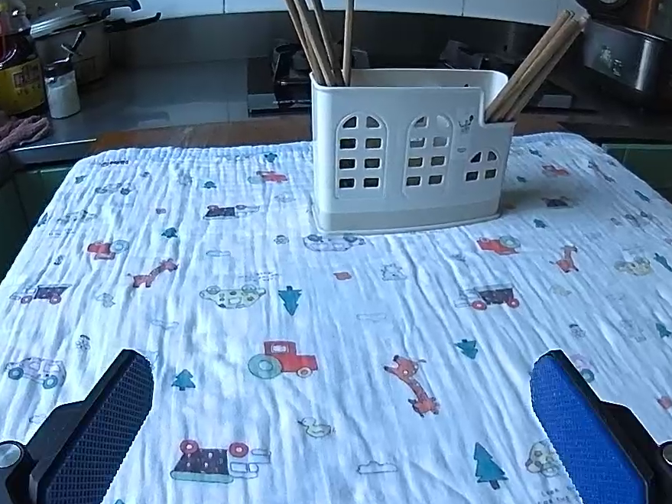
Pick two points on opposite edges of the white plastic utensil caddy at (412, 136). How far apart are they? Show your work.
Physical span ≈ 15.7 cm
Opposite edges: (411, 69), (415, 230)
Apparent span = √((415 − 411)² + (230 − 69)²) = 161 px
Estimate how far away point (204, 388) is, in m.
0.287
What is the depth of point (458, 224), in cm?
46.6
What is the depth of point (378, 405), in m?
0.281
